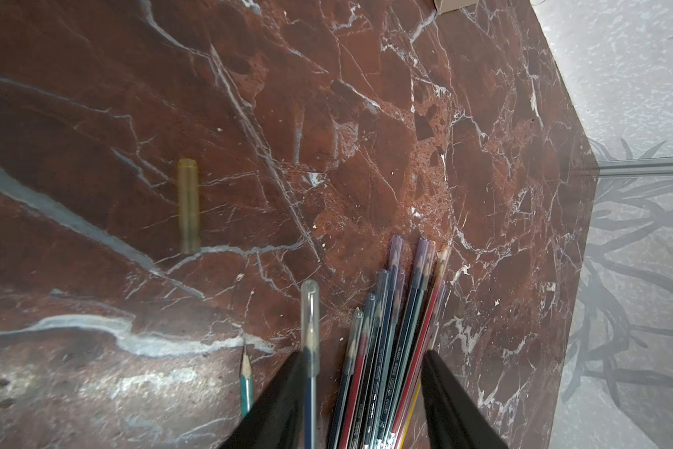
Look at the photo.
(1) distance from camera to the loose yellowish cover @ x=189, y=205? [cm] Return JSON.
Solution: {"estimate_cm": 14.0}
(2) Tell me whether the jaws would still fall short of the bare teal pencil @ x=246, y=382 once pushed 3 cm along their axis. Return JSON.
Solution: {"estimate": true}
(3) Move the jaws to point at the bare teal pencil @ x=246, y=382: how far each way? [cm] Return JSON. Positive means right and up.
Solution: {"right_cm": -7.5, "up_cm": -7.6}
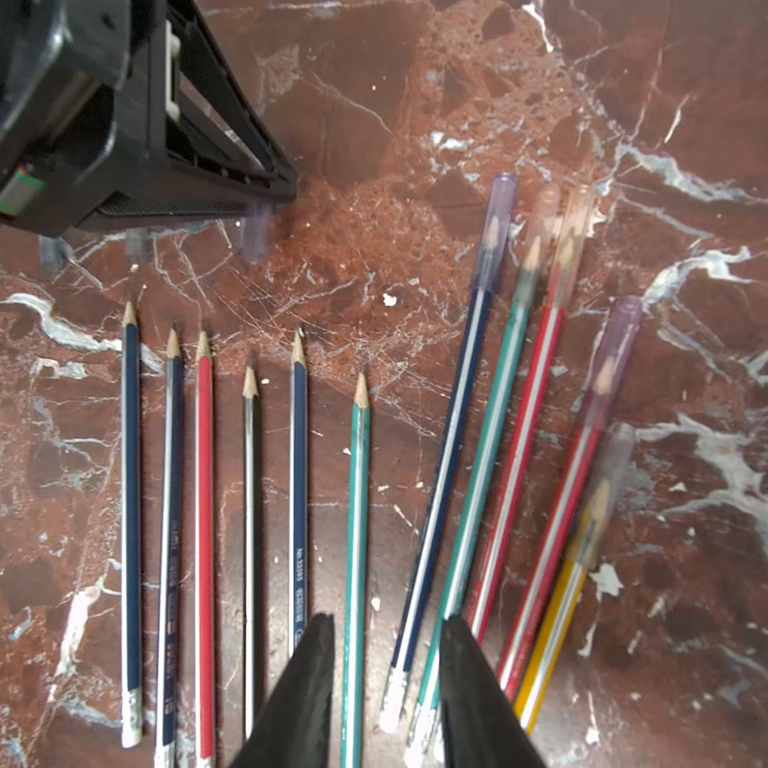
(4) distance from camera to the purple cover @ x=255, y=228? [cm] Return JSON.
Solution: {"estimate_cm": 20.2}
(5) Move the jaws to point at the purple cover @ x=255, y=228: how far each way? [cm] Return JSON. Use signs: + is right and up.
Solution: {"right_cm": -6.2, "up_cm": 6.0}
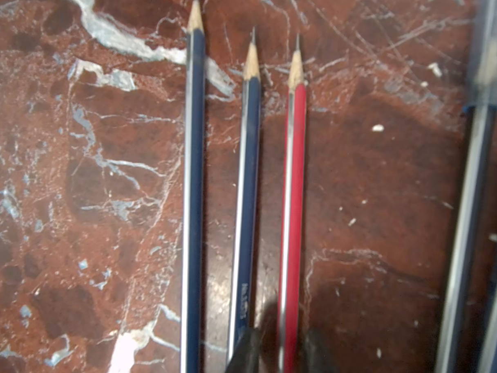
(6) distance from camera to the red wooden pencil @ x=294, y=189? [cm] Return JSON.
Solution: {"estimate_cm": 9.6}
(7) Move the jaws to point at the red wooden pencil @ x=294, y=189: how far each way? [cm] Return JSON. Positive means right and up.
Solution: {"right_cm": 0.5, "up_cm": 4.3}
